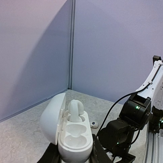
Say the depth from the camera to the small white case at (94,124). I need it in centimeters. approximately 58.0 cm
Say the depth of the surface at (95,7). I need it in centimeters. approximately 80.8 cm
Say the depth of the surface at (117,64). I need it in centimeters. approximately 85.1 cm
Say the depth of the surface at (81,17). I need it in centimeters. approximately 89.5 cm
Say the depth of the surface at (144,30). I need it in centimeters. approximately 68.1 cm
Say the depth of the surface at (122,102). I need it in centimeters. approximately 88.3 cm
